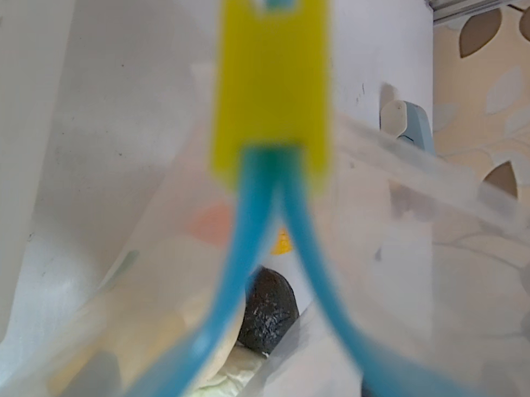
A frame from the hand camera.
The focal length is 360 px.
Tell me the sideways offset of the dark eggplant located at 268,317 relative to the end effector.
A. 21 mm to the left
B. 21 mm to the right
=> B. 21 mm to the right
How much more must the gripper move forward for its fingers to be level with the dark eggplant located at 268,317?
A. 269 mm
B. 574 mm
C. 59 mm
D. 126 mm
=> D. 126 mm
